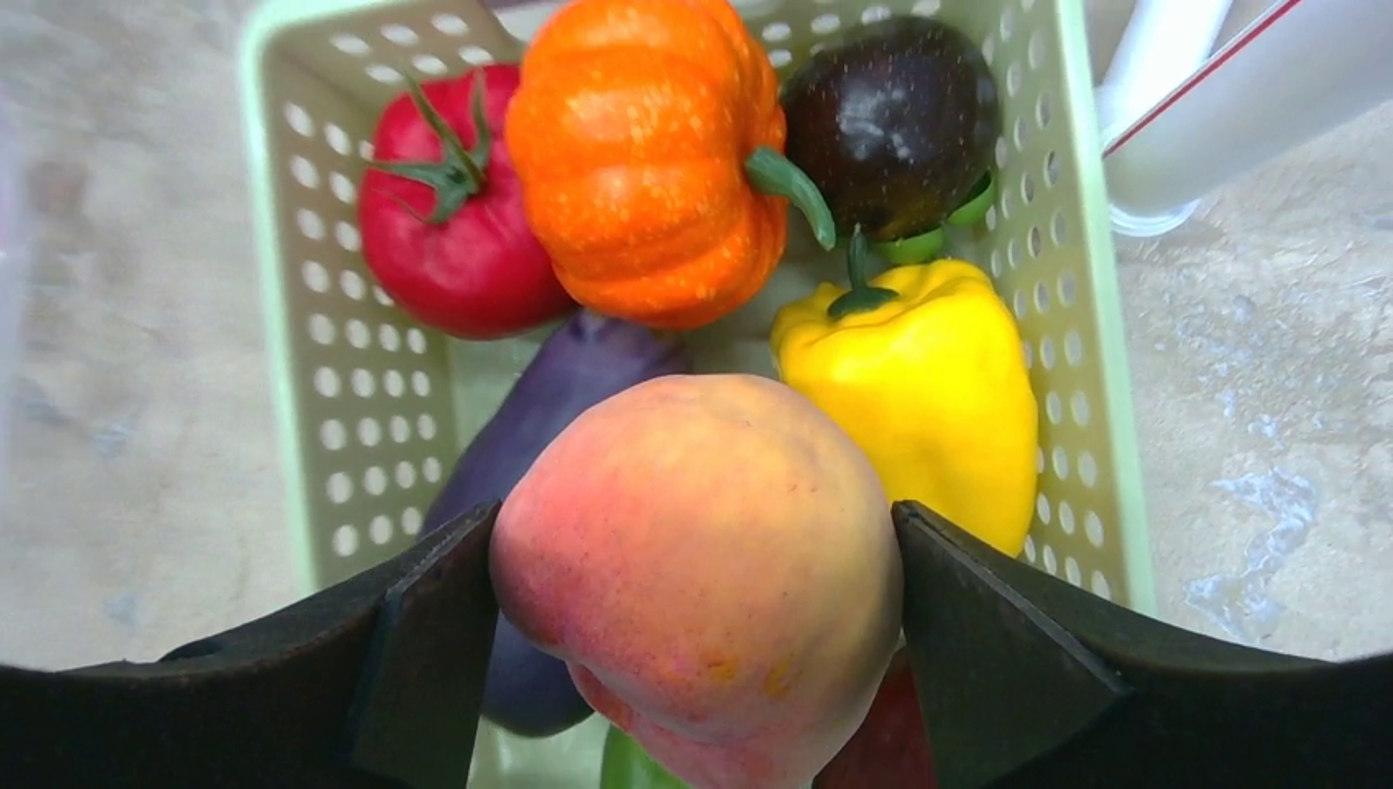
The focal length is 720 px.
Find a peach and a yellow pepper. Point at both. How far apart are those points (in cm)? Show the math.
Peach: pixel (694, 558), depth ~ 10.8 cm
Yellow pepper: pixel (897, 349), depth ~ 17.8 cm
Difference in the image plane ~ 6.2 cm
Depth difference = 17.8 - 10.8 = 7.0 cm
Distance = sqrt(difference in the image plane**2 + depth difference**2) = sqrt(6.2**2 + 7.0**2) = 9.4 cm
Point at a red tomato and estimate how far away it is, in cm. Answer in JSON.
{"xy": [457, 258], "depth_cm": 19.4}
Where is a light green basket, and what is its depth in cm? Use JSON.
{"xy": [390, 390], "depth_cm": 22.4}
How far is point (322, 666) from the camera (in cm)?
7.6
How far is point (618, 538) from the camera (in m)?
0.110
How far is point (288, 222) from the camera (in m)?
0.190
